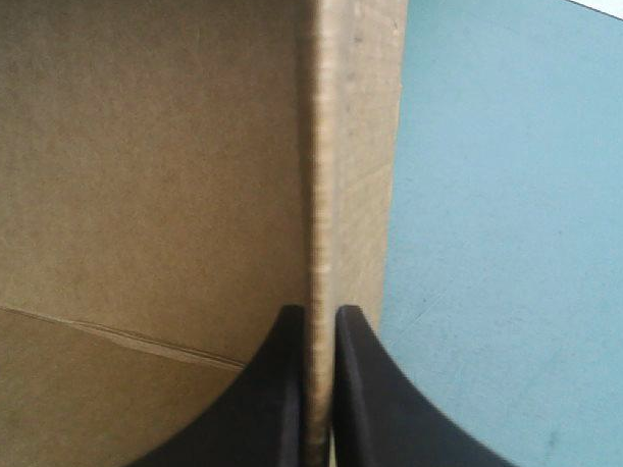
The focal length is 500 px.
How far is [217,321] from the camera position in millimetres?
193

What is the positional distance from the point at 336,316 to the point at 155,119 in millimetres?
100

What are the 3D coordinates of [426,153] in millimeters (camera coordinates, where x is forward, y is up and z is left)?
(407, 65, -94)

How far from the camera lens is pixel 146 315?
0.199 metres

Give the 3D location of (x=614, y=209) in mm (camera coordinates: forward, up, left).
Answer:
(393, 19, -235)

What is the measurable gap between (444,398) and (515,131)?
220 mm

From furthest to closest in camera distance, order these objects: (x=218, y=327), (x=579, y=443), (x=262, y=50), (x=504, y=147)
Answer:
(x=504, y=147) > (x=579, y=443) > (x=218, y=327) > (x=262, y=50)

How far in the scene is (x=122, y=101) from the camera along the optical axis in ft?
0.557

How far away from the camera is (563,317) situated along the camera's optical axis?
0.371m

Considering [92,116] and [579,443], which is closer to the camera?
[92,116]

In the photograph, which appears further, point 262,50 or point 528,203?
point 528,203

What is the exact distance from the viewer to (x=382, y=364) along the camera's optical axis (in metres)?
0.092

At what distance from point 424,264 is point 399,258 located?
0.064ft

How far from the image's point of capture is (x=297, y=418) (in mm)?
78

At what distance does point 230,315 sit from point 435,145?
0.275m

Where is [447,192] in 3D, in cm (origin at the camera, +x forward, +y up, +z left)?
(39.8, 3.3, -10.7)

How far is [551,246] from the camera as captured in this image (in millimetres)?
385

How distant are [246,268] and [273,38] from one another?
0.079m

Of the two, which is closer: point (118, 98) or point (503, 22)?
point (118, 98)

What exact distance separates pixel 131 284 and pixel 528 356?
0.287 meters

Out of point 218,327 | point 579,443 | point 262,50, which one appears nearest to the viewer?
point 262,50

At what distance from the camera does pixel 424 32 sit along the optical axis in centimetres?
44.0

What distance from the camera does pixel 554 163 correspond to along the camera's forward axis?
404mm
